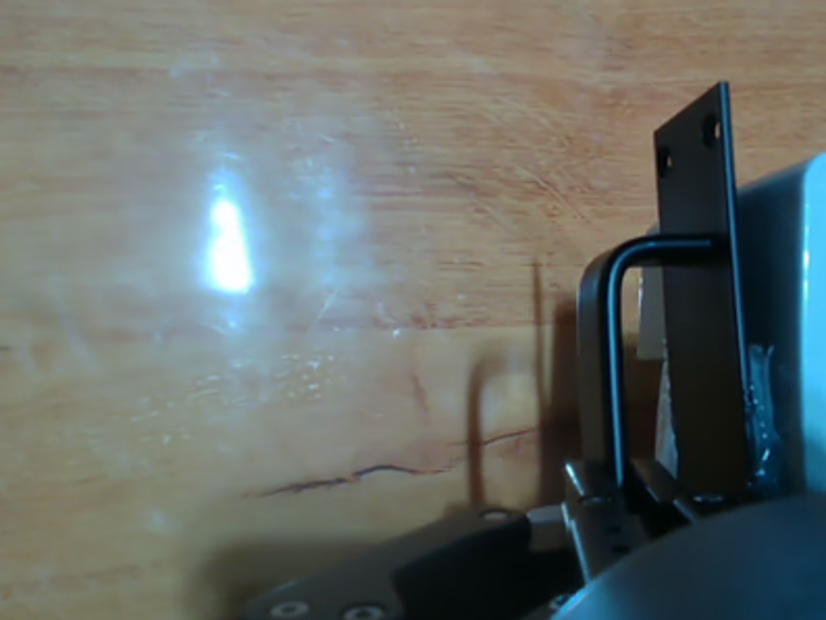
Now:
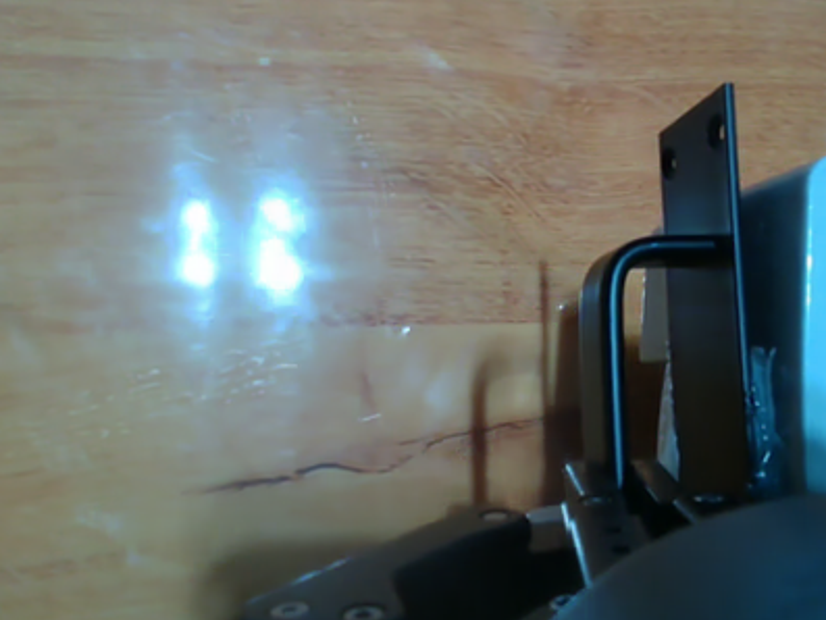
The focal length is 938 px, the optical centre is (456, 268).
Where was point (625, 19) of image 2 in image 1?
[664, 22]
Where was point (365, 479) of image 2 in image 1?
[419, 480]
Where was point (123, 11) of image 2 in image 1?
[174, 22]
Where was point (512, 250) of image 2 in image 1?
[558, 252]
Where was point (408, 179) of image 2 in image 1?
[455, 184]
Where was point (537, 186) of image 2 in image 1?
[581, 188]
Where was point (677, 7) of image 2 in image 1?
[714, 8]
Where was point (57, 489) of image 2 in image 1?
[120, 495]
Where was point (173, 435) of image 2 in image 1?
[232, 440]
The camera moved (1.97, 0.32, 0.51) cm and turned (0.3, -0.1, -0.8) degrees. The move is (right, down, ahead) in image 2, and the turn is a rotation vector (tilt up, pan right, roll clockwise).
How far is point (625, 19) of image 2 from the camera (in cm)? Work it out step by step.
In image 1: (664, 22)
Lens distortion: small
Corrected for the turn = (664, 22) rotated by (-0.3, 0.1, 0.8) degrees = (669, 30)
Disparity in x = 669 − 625 = 44 px
Pixels from centre = 669 − 456 = 213 px
Depth = (focal length × move right − pixels from centre × move ahead) ÷ disparity = (938 × 1.97 − 213 × 0.51) ÷ 44 = (1847.86 − 108.63) ÷ 44 = 1739.23 ÷ 44 = 39.5 cm
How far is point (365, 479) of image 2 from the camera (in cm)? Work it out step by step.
In image 1: (419, 480)
Lens distortion: small
Corrected for the turn = (419, 480) rotated by (-0.3, 0.1, 0.8) degrees = (418, 485)
Disparity in x = 418 − 365 = 53 px
Pixels from centre = 418 − 456 = -38 px
Depth = (focal length × move right − pixels from centre × move ahead) ÷ disparity = (938 × 1.97 − (-38) × 0.51) ÷ 53 = (1847.86 − (-19.38)) ÷ 53 = 1867.24 ÷ 53 = 35.2 cm
